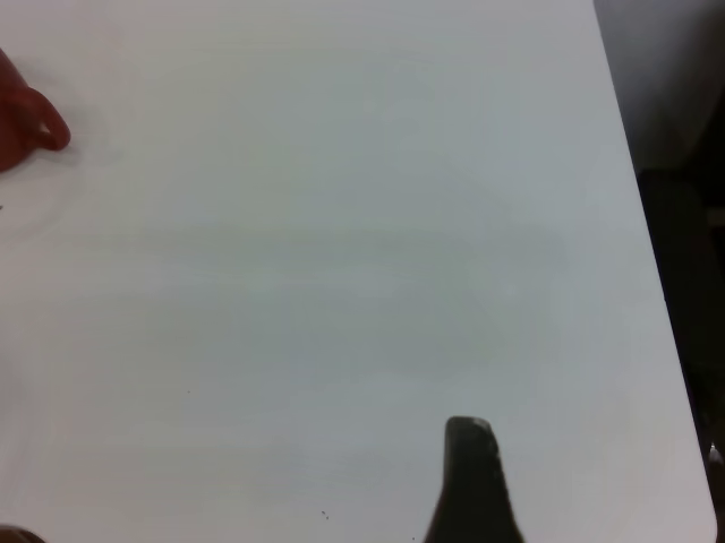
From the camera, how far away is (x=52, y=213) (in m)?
0.551

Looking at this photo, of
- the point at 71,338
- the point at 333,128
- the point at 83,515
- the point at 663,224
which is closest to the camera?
the point at 83,515

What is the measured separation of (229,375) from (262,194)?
0.157m

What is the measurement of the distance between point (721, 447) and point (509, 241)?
1.746 feet

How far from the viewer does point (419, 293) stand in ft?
1.705

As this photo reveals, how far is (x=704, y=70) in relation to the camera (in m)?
1.123

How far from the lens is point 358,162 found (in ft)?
1.899

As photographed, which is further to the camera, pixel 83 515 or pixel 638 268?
pixel 638 268

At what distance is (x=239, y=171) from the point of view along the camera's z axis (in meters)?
0.573

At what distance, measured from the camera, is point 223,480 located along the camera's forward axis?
452 millimetres

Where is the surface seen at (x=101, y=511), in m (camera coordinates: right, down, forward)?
(-0.162, 0.150, 0.442)

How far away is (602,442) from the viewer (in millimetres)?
467

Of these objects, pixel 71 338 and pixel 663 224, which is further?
pixel 663 224

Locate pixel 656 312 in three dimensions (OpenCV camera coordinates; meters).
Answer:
(0.222, 0.026, 0.514)

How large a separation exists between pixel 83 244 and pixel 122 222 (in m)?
0.034

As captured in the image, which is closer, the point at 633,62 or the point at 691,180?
the point at 633,62

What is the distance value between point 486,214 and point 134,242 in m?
0.279

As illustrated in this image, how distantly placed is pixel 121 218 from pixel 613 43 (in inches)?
33.39

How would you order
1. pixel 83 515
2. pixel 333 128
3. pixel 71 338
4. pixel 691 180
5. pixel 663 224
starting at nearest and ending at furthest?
pixel 83 515
pixel 71 338
pixel 333 128
pixel 663 224
pixel 691 180

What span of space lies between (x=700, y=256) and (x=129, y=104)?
83.5 centimetres

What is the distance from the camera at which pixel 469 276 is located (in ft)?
1.730

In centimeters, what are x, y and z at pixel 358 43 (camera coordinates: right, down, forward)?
(0.2, -21.9, 64.6)

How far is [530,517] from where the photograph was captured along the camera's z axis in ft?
1.454
